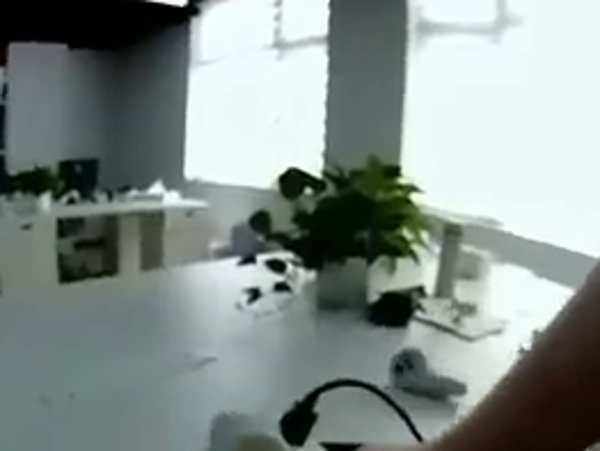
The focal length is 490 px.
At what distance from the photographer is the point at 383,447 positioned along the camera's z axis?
0.241 m

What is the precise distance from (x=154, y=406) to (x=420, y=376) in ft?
1.328

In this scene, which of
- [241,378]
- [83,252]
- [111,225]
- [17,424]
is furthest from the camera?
[83,252]

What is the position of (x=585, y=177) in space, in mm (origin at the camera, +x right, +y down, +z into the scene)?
(1565, -368, 2358)

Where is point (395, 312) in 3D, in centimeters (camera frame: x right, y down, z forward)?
(21.6, 18.7, 107.4)

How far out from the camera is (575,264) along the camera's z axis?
2375 mm

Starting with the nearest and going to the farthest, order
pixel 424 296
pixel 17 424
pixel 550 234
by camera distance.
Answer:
pixel 17 424 < pixel 424 296 < pixel 550 234

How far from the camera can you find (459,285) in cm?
154.4

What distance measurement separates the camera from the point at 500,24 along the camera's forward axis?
2644 mm

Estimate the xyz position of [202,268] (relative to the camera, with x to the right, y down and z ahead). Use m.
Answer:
(-0.291, 0.129, 1.441)

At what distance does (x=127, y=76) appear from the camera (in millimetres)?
5849

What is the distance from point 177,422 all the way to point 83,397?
15.2 centimetres

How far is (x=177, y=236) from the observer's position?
3.598 meters

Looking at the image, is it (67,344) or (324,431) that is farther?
(67,344)

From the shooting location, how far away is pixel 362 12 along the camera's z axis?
329.2 cm

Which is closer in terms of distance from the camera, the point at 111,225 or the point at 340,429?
the point at 340,429

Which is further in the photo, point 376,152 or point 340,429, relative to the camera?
point 376,152

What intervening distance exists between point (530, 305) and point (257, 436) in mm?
1444

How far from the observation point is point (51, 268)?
3.017 meters

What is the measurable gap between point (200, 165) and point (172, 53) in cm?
145.2

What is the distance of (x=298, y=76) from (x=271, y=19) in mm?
685

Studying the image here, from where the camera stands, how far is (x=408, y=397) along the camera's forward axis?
70.3 centimetres

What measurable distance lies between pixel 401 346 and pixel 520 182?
209.1 centimetres
